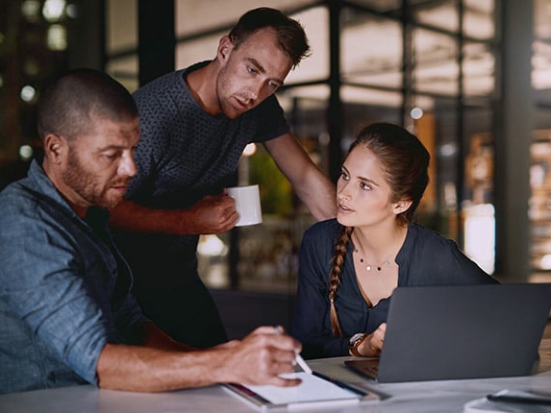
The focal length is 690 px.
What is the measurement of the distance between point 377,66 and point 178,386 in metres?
6.83

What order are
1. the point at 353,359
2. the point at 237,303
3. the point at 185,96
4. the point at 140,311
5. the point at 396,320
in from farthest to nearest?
the point at 237,303, the point at 185,96, the point at 140,311, the point at 353,359, the point at 396,320

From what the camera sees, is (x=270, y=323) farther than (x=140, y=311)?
Yes

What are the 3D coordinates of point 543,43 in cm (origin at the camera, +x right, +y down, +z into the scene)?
(371, -226, 955)

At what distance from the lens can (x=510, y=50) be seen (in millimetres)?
8546

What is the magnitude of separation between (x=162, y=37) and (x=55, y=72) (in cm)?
44

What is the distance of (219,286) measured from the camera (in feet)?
24.7

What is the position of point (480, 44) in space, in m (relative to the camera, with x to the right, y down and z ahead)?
(2.57, -2.03, 8.65)

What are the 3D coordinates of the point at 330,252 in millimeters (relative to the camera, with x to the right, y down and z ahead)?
(185, 154, 2334)

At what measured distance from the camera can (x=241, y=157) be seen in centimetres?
268

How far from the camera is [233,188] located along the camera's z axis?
245 cm

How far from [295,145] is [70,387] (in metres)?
1.63

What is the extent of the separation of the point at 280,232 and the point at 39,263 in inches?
210

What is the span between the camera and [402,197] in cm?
239

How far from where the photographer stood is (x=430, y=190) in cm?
864

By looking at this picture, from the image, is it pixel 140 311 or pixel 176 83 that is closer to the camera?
pixel 140 311

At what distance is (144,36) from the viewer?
273cm

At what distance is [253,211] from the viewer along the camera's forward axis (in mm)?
2432

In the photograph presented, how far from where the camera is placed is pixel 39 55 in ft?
8.68

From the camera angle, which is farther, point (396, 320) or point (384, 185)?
point (384, 185)

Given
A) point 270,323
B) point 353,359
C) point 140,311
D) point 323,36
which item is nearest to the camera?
point 353,359

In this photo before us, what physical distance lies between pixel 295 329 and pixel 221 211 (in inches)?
19.9

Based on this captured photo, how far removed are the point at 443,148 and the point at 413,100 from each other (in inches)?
73.3
